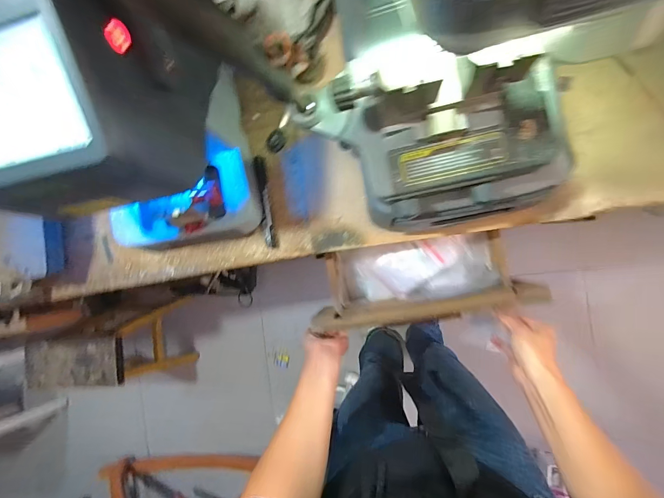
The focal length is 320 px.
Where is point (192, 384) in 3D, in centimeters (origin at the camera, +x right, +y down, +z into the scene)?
(-57.6, 56.1, 128.7)

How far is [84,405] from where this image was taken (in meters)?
1.333

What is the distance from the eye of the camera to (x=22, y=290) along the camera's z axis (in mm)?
501

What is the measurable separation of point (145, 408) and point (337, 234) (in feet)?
4.362

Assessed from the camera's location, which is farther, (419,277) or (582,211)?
(419,277)

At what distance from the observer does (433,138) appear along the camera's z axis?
1.062 feet

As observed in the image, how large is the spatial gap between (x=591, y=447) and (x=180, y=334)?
4.480 ft

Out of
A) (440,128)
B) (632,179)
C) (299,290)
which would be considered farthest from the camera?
(299,290)

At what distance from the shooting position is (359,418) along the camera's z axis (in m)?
0.537

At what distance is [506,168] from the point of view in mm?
326

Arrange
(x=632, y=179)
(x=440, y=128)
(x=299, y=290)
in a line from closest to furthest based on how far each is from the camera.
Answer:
(x=440, y=128) → (x=632, y=179) → (x=299, y=290)

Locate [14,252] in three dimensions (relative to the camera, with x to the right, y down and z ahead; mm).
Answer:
(-442, 5, 429)

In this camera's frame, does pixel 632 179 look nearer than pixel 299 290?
Yes

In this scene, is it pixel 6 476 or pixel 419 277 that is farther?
pixel 6 476

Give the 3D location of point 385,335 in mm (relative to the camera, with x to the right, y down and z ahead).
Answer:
(186, 300, 1103)

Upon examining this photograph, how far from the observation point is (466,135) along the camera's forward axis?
1.058ft

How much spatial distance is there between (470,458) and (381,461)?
0.368 feet

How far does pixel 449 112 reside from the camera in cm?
31.7

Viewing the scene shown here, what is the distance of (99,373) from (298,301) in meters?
0.662

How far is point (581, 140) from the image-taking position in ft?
1.416

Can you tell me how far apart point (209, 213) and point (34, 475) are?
1.748m

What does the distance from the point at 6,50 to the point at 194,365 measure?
1.208 m

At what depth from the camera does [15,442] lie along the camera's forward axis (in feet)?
4.156
